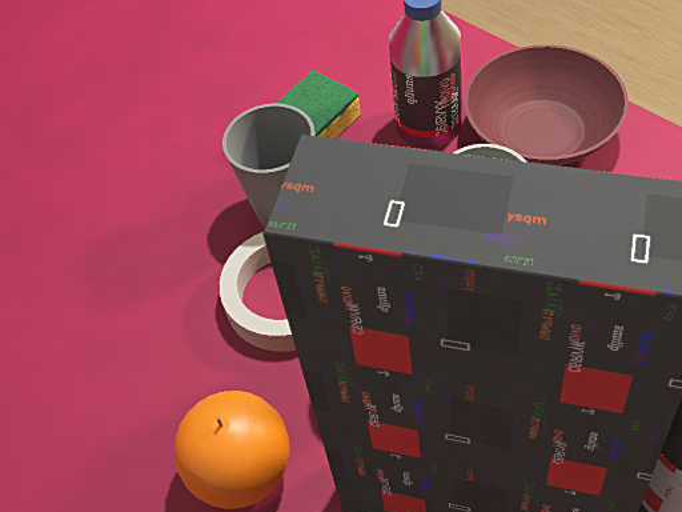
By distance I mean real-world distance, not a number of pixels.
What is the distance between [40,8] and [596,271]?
2.727ft

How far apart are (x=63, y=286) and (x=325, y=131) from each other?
26.4 centimetres

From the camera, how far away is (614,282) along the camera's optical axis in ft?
1.199

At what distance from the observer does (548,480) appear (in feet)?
1.718

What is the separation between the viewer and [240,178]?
75.4 cm

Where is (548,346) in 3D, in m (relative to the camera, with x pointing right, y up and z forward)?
(0.089, -0.039, 0.411)

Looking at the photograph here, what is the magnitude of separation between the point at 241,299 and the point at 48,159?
0.263 m

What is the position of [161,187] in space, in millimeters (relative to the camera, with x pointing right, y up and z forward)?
(-162, 62, 853)

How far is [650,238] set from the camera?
37.6 centimetres

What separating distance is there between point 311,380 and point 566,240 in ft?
0.579

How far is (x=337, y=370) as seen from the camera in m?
0.483

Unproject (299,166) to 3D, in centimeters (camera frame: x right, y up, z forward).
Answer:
(-1.9, 4.0, 41.8)

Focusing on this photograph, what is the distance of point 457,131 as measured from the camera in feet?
2.780

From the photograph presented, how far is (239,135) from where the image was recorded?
2.541ft

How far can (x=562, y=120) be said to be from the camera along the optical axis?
0.842 m

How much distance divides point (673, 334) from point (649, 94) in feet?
5.946

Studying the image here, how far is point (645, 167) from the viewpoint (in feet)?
2.648

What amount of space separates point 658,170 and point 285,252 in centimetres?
49.8
